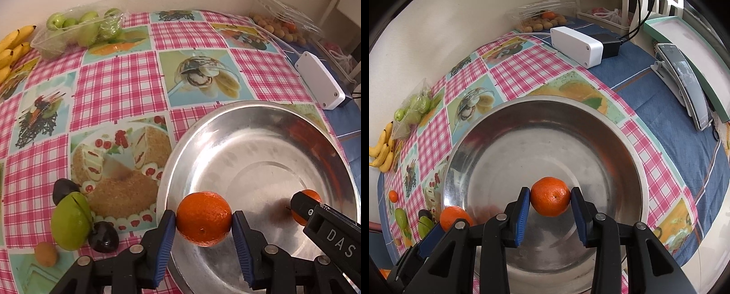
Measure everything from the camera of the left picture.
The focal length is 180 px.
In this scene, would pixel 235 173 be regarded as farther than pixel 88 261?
Yes

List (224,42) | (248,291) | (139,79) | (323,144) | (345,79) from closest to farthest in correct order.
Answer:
1. (248,291)
2. (323,144)
3. (139,79)
4. (224,42)
5. (345,79)

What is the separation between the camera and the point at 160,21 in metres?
0.317

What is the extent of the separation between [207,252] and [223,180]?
0.072 metres

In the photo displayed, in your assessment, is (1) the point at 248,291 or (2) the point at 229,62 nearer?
(1) the point at 248,291

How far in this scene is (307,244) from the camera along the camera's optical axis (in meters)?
0.142

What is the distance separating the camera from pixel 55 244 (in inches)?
5.20

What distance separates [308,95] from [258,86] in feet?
0.355

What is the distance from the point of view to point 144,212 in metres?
0.155

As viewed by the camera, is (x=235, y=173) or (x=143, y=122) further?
(x=143, y=122)

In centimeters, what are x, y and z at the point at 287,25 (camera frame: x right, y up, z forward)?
(27.1, 34.3, 34.6)

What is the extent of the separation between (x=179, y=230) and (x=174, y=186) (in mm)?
38

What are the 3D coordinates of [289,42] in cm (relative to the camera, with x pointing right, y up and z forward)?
(25.8, 27.5, 33.8)

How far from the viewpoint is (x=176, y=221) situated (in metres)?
0.114

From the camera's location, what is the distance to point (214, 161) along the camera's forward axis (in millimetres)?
178

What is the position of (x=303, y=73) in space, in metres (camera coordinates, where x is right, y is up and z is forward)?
(0.228, 0.150, 0.265)

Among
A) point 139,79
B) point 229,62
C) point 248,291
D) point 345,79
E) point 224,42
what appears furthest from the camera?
point 345,79

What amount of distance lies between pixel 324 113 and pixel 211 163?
23.7 centimetres

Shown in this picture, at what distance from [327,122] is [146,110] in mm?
284

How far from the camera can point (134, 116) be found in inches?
7.84

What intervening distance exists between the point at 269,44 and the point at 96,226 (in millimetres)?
415

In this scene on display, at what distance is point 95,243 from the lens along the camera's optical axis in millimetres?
122

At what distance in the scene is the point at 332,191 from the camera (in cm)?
16.3
